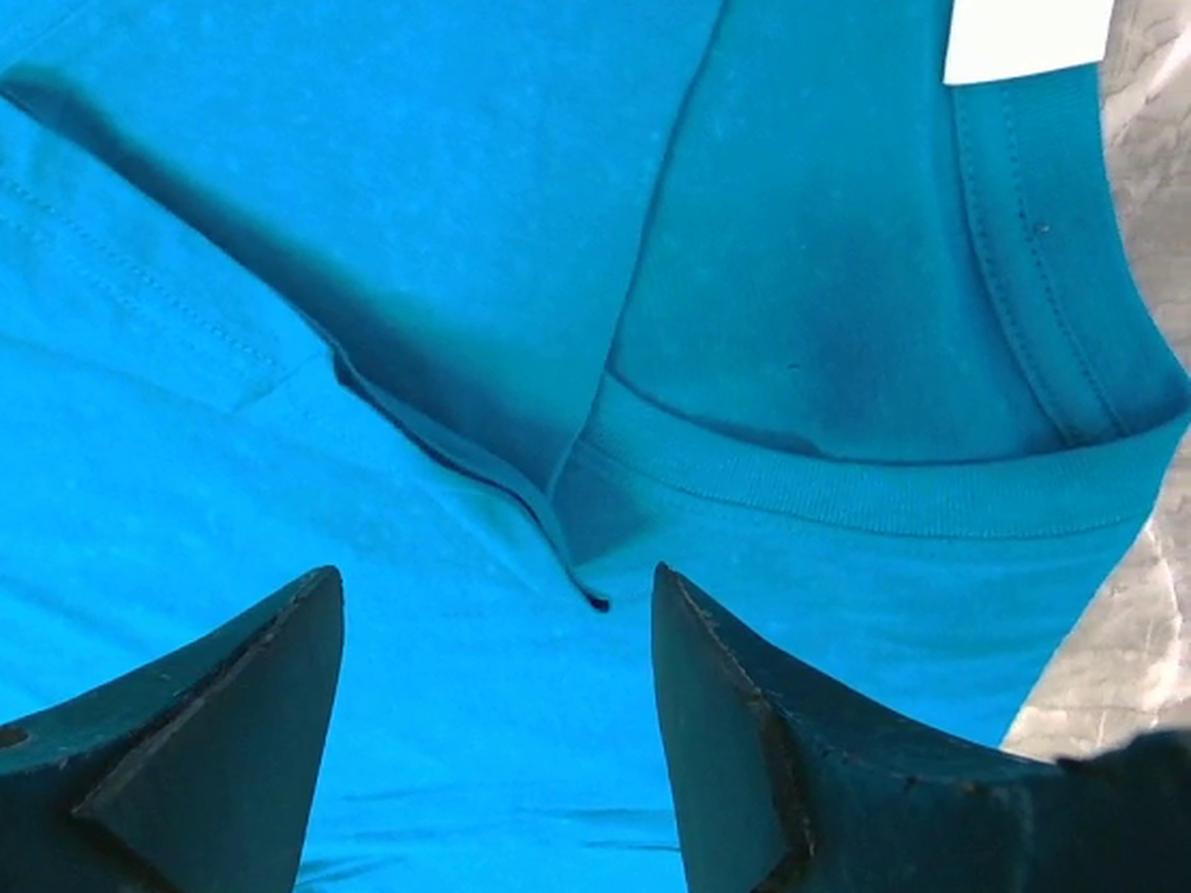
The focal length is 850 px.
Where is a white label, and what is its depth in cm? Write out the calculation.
Position in the image: (1022, 26)
Endpoints: (952, 29), (1108, 29)
Size in the image = 1108 − 952 = 156 px
Actual size ≈ 2.5 cm
Distance from the camera = focal length × actual size / size in the image = 850 × 2.5 / 156 = 13.6 cm
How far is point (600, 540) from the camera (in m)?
0.198
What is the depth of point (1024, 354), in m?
0.161
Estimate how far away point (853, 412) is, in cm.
17.3
